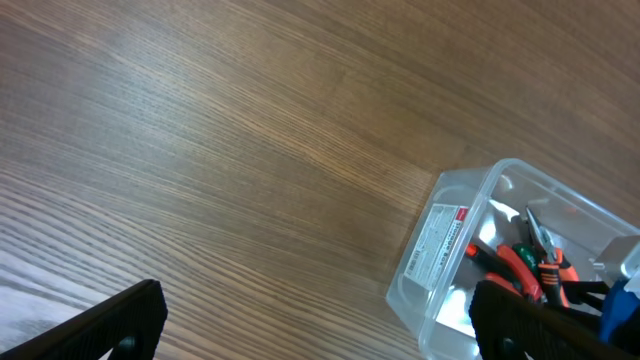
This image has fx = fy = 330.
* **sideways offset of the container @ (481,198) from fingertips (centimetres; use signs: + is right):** 13
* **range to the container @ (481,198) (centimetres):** 27
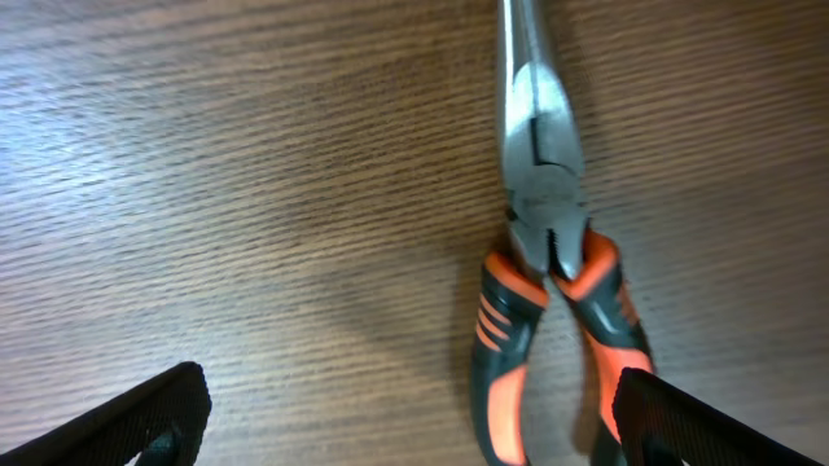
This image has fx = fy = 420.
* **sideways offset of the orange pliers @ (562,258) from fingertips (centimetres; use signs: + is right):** 4
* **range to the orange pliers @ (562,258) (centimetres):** 11
